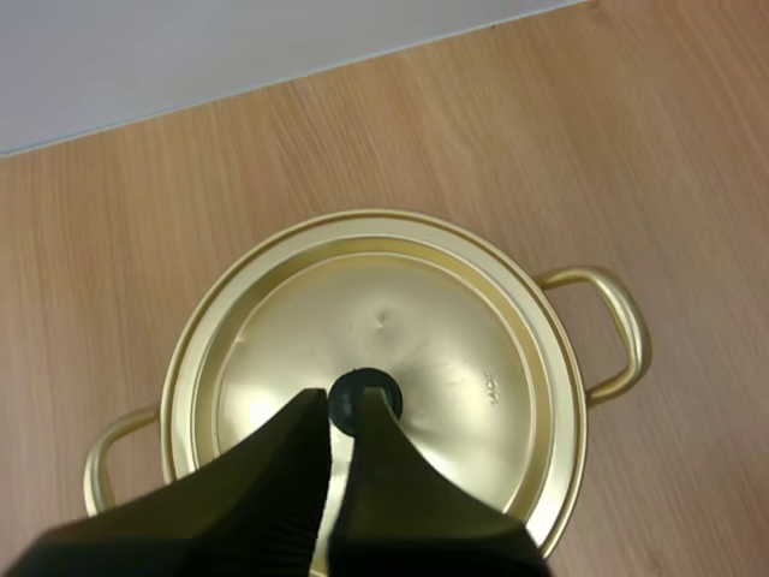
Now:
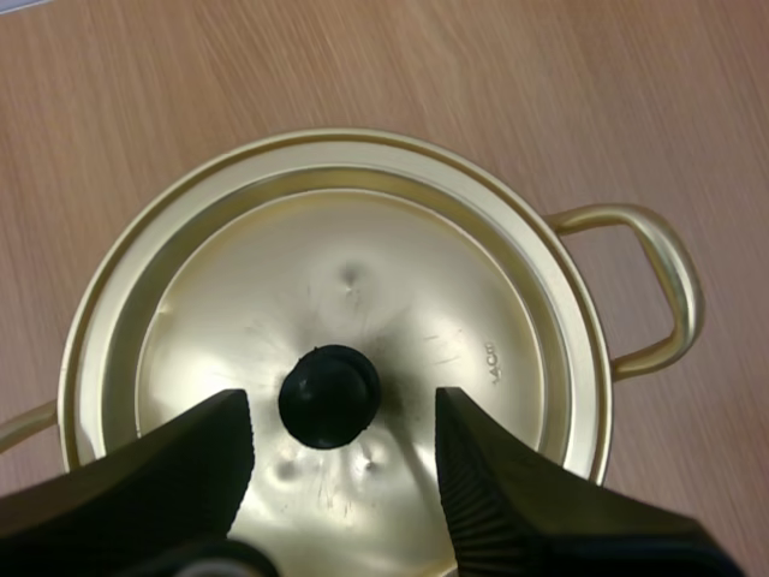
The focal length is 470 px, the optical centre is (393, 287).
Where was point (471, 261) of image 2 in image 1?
[475, 308]
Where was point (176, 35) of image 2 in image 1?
[255, 136]
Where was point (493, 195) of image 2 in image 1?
[492, 259]
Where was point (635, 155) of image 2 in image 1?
[620, 231]
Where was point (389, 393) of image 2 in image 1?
[410, 406]
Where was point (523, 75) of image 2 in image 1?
[525, 167]
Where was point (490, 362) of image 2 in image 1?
[489, 386]
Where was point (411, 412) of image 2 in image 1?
[426, 422]
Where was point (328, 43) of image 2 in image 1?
[371, 143]
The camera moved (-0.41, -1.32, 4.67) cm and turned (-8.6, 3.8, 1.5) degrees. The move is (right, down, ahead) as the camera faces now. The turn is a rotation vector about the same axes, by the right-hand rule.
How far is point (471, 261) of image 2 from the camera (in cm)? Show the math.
Match in image 1: (475, 308)
Lens distortion: small
Corrected for the turn = (475, 308) rotated by (8.6, -3.8, -1.5) degrees = (443, 236)
Disparity in x = 443 - 471 = -28 px
Pixels from centre = 443 - 393 = 50 px
Depth = (focal length * move right - pixels from centre * move ahead) / disparity = (470 * (-0.41) - 50 * 4.67) / (-28) = (-192.7 - 233.5) / (-28) = -426.2 / (-28) = 15.2 cm
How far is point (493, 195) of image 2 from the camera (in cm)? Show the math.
Match in image 1: (492, 259)
Lens distortion: small
Corrected for the turn = (492, 259) rotated by (8.6, -3.8, -1.5) degrees = (460, 186)
Disparity in x = 460 - 493 = -33 px
Pixels from centre = 460 - 393 = 67 px
Depth = (focal length * move right - pixels from centre * move ahead) / disparity = (470 * (-0.41) - 67 * 4.67) / (-33) = (-192.7 - 312.89) / (-33) = -505.59 / (-33) = 15.3 cm
